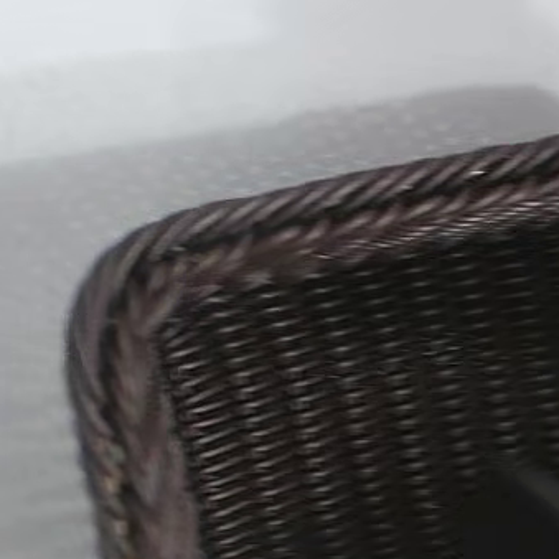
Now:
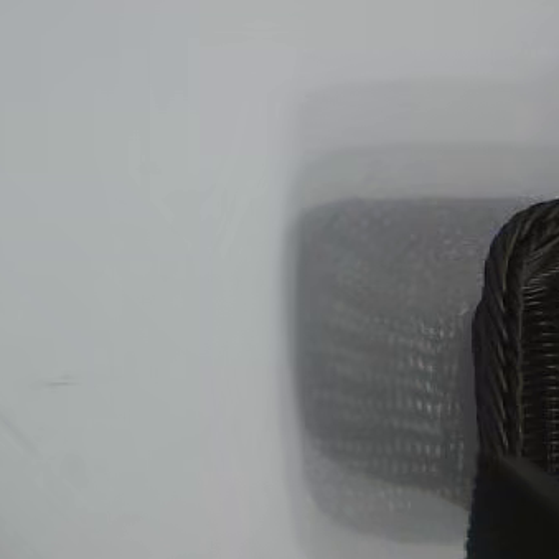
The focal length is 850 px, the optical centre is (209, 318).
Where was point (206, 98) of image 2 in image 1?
out of view
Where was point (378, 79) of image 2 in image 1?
out of view
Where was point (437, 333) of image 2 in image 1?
hidden
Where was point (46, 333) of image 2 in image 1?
out of view
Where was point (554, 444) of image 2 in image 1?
[262, 489]
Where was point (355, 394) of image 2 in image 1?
out of view
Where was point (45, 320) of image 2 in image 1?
out of view
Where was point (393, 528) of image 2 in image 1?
out of view
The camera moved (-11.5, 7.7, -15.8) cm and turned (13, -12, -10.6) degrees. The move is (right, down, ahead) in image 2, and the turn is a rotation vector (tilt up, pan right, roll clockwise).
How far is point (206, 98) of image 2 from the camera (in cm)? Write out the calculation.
Match in image 1: out of view, so can't triangulate
Depth ≈ 48.0 cm
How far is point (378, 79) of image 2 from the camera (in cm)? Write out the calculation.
Match in image 1: out of view, so can't triangulate
Depth ≈ 48.7 cm
